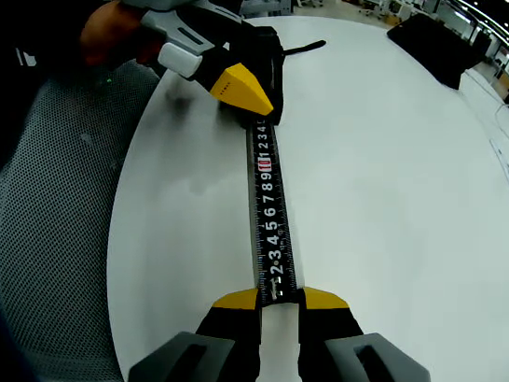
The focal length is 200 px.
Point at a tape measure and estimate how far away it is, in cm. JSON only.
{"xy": [273, 254], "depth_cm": 11.7}
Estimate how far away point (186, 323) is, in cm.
11.1
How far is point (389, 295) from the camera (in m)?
0.12
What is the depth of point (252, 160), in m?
0.15
